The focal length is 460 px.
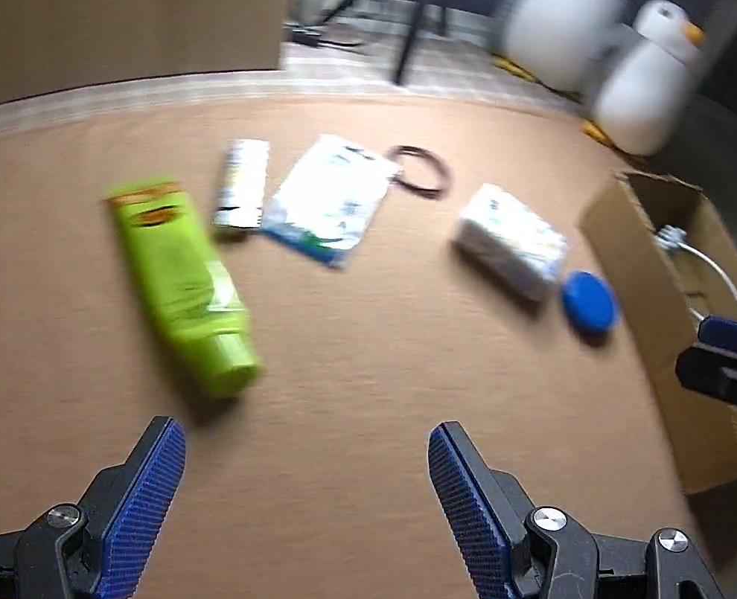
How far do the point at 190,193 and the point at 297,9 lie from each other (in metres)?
0.30

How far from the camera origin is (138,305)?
0.23m

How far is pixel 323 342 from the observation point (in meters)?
0.25

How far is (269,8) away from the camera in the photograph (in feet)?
1.08

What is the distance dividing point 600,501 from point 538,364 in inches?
3.90

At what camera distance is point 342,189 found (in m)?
0.30

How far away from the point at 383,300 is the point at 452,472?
0.583 ft

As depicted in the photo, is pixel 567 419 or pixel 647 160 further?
pixel 647 160

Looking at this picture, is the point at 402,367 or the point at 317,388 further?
the point at 402,367

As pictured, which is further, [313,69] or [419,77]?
[419,77]

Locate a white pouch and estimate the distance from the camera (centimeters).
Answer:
[331, 202], 29.2 centimeters

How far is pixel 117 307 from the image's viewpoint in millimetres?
220

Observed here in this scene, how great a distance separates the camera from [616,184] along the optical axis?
32.5 cm

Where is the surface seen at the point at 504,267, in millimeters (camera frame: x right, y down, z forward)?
(91, -21, 298)

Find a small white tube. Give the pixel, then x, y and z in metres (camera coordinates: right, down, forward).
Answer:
(242, 187), at (-0.078, -0.071, 0.275)

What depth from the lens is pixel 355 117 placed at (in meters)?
0.36

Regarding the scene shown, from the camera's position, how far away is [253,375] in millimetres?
210

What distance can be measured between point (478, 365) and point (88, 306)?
8.85 inches

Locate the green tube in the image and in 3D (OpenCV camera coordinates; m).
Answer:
(186, 284), at (-0.094, -0.008, 0.225)

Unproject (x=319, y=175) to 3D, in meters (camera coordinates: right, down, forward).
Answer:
(-0.032, -0.083, 0.302)
